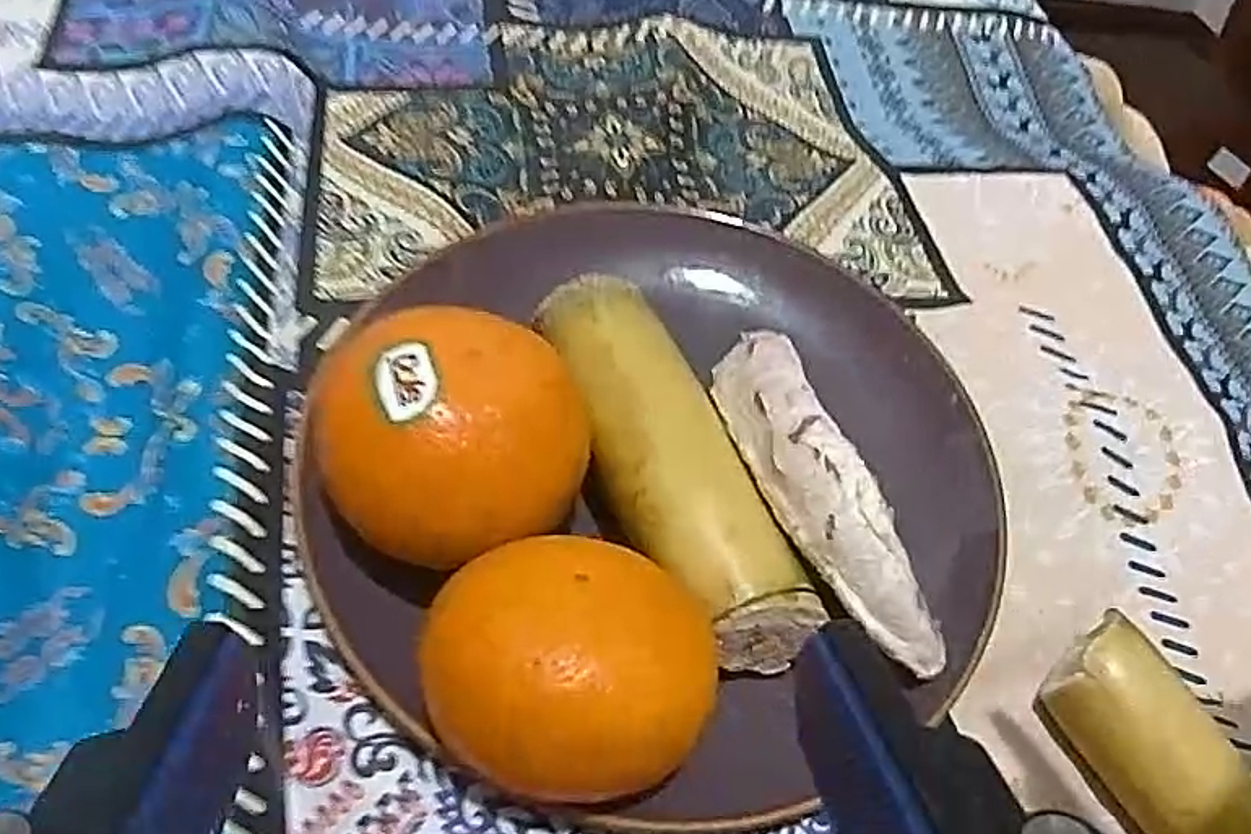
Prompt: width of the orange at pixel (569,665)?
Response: approx. 6.1 cm

